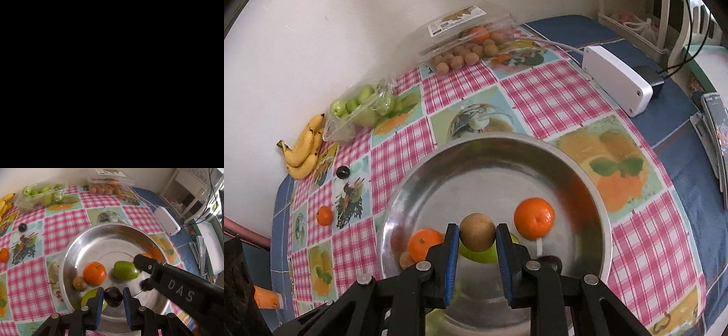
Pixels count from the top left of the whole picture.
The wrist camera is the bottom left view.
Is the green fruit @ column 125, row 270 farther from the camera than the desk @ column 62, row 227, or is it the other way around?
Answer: desk
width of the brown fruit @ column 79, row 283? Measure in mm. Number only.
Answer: 27
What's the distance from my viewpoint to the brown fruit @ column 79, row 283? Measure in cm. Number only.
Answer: 16.0
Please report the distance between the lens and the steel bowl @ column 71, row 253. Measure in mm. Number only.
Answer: 174
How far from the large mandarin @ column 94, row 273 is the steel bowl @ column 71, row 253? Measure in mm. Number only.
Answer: 59
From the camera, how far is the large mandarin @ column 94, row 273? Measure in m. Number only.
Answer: 0.160
